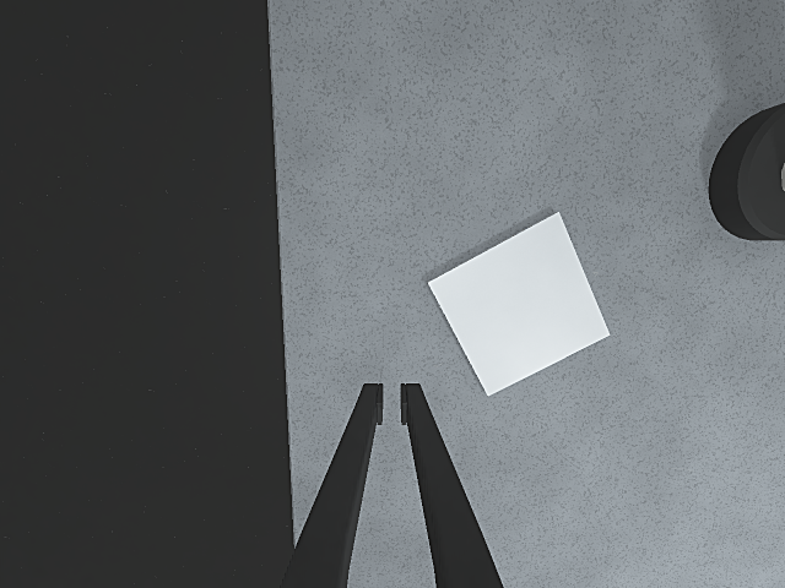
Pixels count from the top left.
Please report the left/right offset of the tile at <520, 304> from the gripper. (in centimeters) 9 cm to the right
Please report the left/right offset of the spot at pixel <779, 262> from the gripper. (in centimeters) 29 cm to the right
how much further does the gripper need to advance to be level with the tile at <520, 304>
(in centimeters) 7 cm
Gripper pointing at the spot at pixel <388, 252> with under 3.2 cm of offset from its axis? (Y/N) N
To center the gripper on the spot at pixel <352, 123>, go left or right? left
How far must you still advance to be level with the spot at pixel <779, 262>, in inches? 3 in
